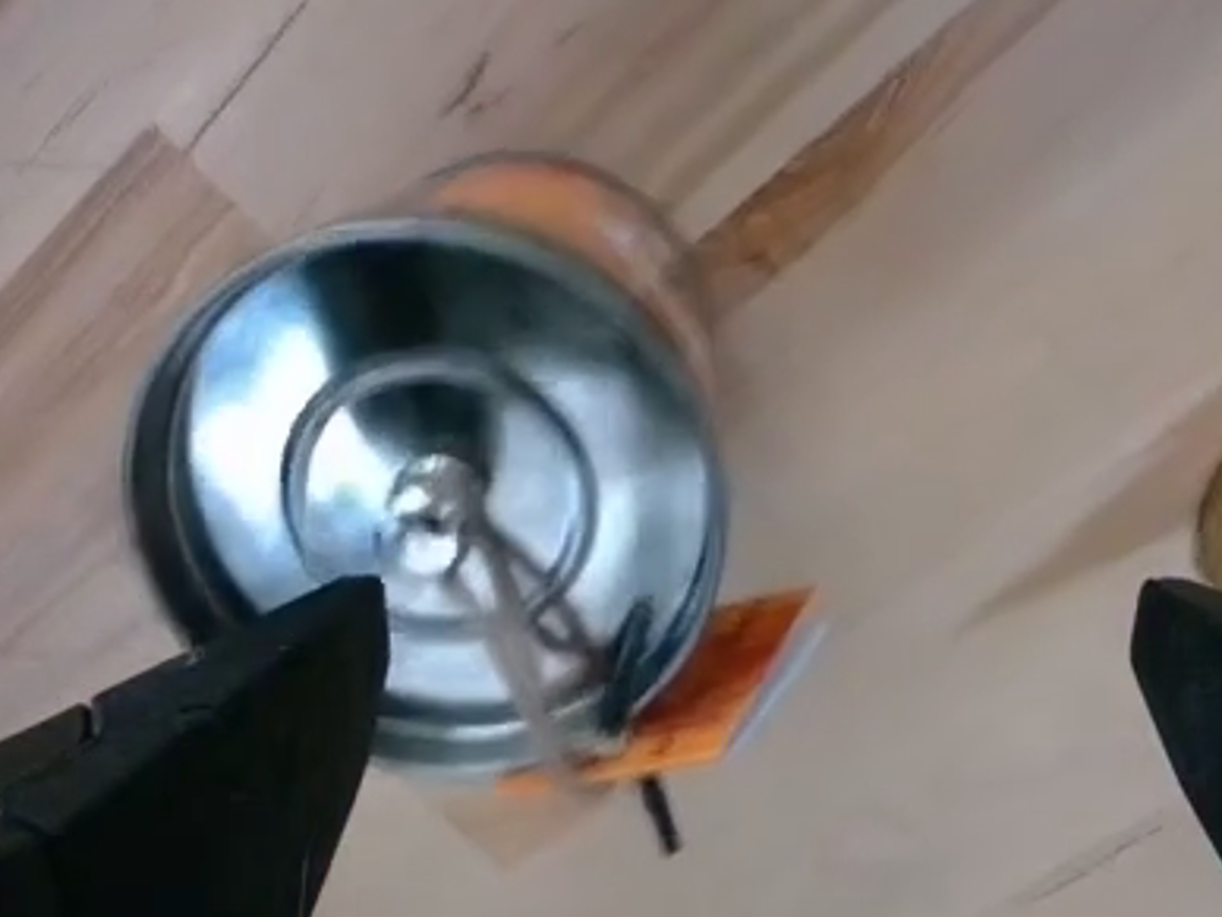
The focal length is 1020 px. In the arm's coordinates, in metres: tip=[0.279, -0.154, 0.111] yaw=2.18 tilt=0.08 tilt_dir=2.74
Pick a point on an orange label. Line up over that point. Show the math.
Orange label: pixel (725, 663)
Spot straight below the gripper: (737, 561)
Error right in the picture ≈ 0.000 m
Error up in the picture ≈ -0.019 m
Picture right, in the arm's axes = (cos(yaw), sin(yaw)) = (cos(2.18), sin(2.18)) = (-0.572, 0.820)
Picture up, in the arm's axes = (-sin(yaw), cos(yaw)) = (-0.820, -0.572)
Move = error right × picture right + error up × picture up = 0.000 × (-0.572, 0.820) + (-0.019) × (-0.820, -0.572) = (0.016, 0.011) m
New position = tip + move = (0.279, -0.154) + (0.016, 0.011) = (0.295, -0.143) m
Length of the move = √(0.016² + 0.011²) = 0.019 m
Lined up before the move (within 0.02 m)? 0.019 < 0.02, so yes
